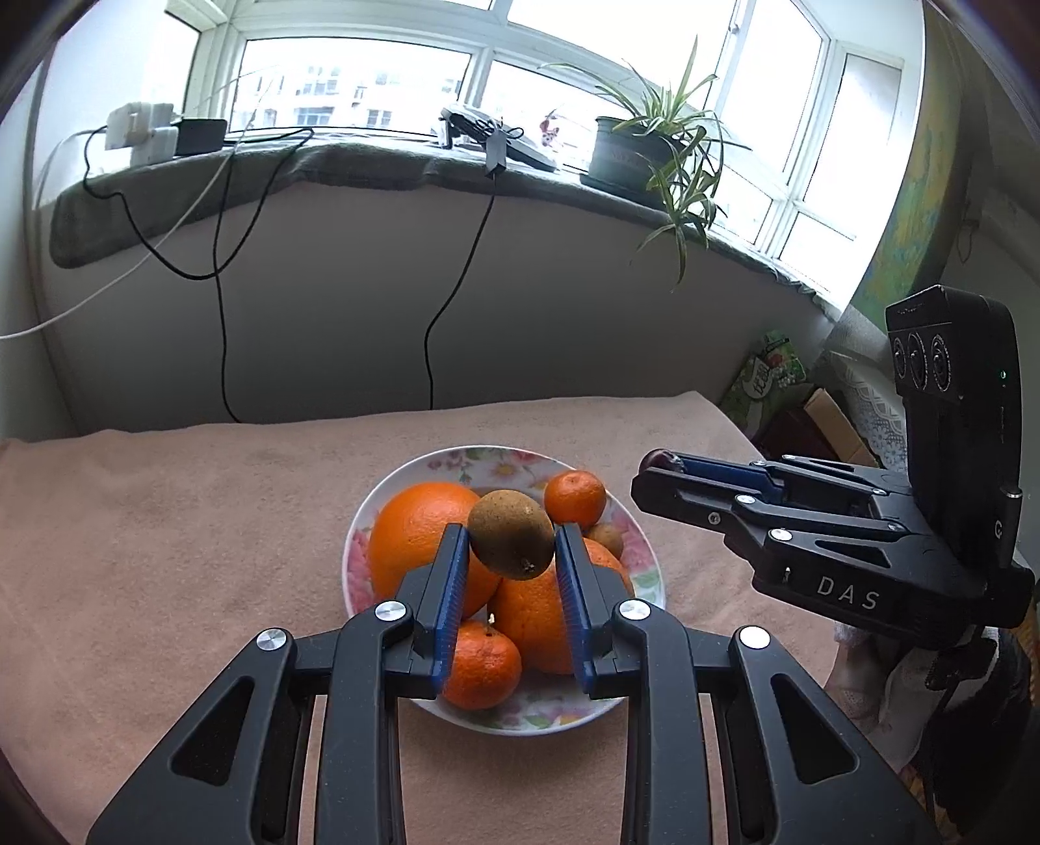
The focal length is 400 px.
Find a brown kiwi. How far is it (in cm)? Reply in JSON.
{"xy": [511, 533], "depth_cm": 11.4}
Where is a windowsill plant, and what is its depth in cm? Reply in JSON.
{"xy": [657, 140], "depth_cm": 36.5}
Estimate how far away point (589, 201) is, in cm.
40.2
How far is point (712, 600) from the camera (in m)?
0.25
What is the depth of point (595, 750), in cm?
15.4
